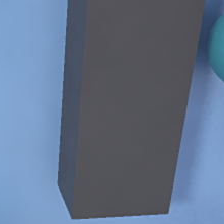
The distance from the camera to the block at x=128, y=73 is 19.6cm.
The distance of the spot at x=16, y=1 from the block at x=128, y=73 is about 6.3cm.
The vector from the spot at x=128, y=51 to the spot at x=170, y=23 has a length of 2.1cm.
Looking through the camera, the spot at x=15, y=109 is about 22.2cm away.
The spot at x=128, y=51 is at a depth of 19.2cm.
